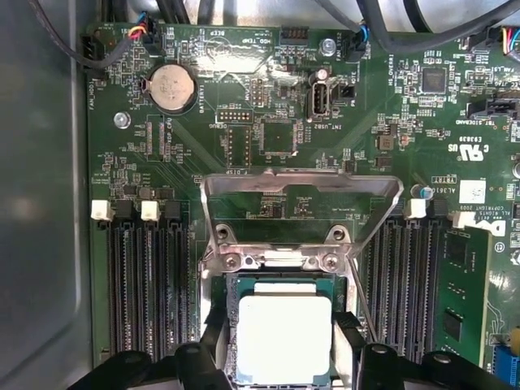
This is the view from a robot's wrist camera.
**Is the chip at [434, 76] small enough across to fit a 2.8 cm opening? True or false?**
true

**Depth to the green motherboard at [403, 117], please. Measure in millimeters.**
155

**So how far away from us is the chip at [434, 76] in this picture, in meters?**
0.154

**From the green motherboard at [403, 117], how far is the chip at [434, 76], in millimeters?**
24

